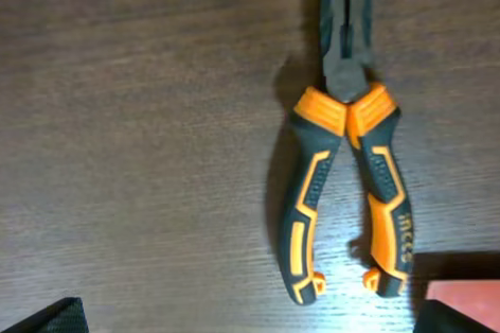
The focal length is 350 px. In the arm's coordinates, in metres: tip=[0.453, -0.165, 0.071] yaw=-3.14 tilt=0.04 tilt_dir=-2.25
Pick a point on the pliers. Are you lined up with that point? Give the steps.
Pliers: at (357, 109)
Spot straight below the gripper: (243, 199)
Gap right in the image ≈ 0.044 m
Gap up in the image ≈ 0.047 m
Image right, in the arm's axes = (cos(yaw), sin(yaw)) = (cos(-3.14), sin(-3.14)) = (-1.000, -0.002)
Image up, in the arm's axes = (-sin(yaw), cos(yaw)) = (0.002, -1.000)
Move = gap right · image right + gap up · image up = 0.044 · (-1.000, -0.002) + 0.047 · (0.002, -1.000) = (-0.044, -0.047) m
Goal = tip + move = (0.453, -0.165) + (-0.044, -0.047) = (0.409, -0.212) m
Length of the move = √((-0.044)² + (-0.047)²) = 0.064 m
Lined up (within 0.02 m)? 0.064 ≥ 0.02, so no
